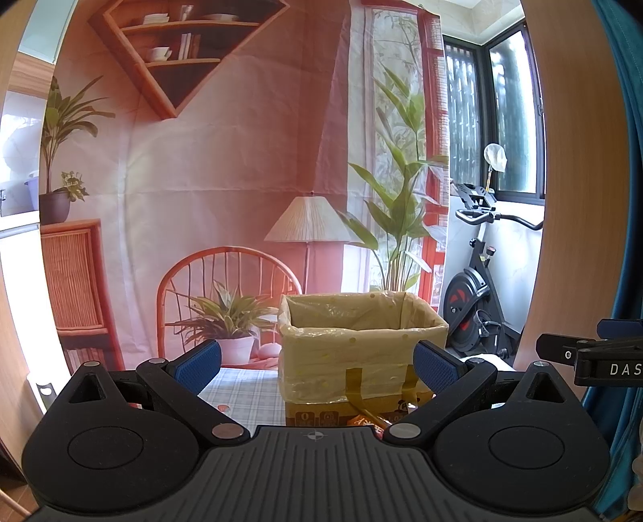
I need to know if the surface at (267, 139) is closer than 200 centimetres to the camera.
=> yes
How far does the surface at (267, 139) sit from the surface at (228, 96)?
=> approximately 15.0 centimetres
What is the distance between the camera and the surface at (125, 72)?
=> approximately 51.4 centimetres
